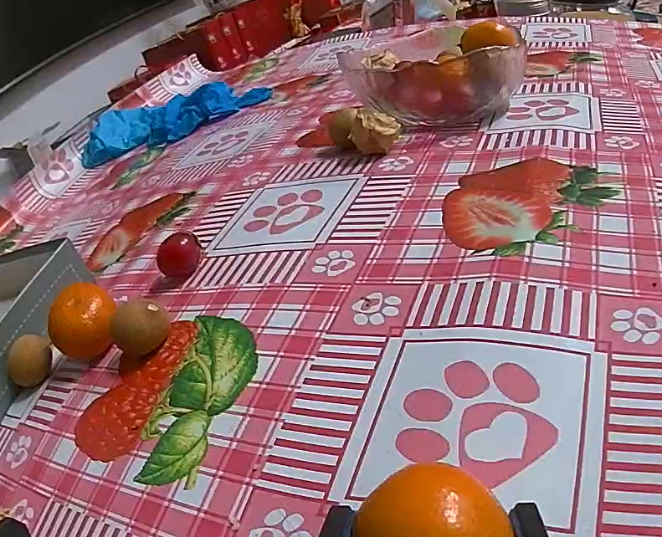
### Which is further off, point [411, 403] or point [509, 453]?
point [411, 403]

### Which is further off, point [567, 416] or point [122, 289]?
point [122, 289]

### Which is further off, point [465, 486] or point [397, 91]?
point [397, 91]

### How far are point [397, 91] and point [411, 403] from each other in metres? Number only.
0.219

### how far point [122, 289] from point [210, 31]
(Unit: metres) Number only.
1.979

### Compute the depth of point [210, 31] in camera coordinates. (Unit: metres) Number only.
1.942

